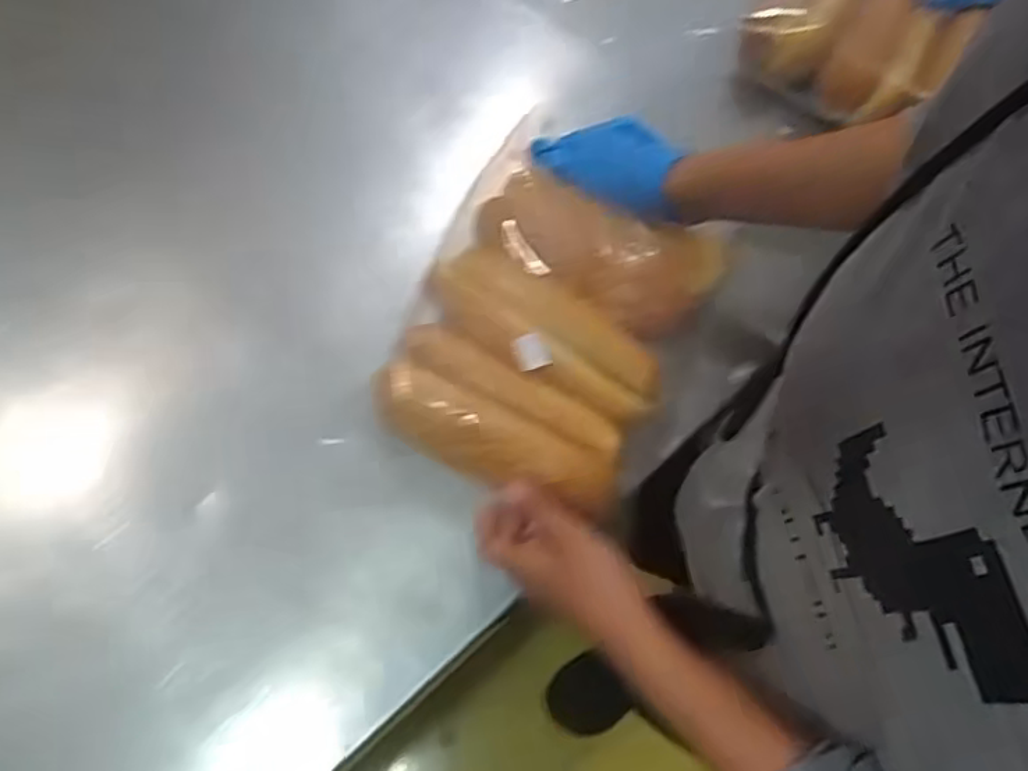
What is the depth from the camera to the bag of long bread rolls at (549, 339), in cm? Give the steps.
Edge pixels: (534, 117), (386, 423)
True size parallel to the image plane ≈ 23.1 cm
Apparent size = √((534 - 386)² + (423 - 117)²) = 340 px
Focal length ≈ 810 px
Depth = focal length × true size / apparent size = 810 × 23.1 / 340 = 55.0 cm
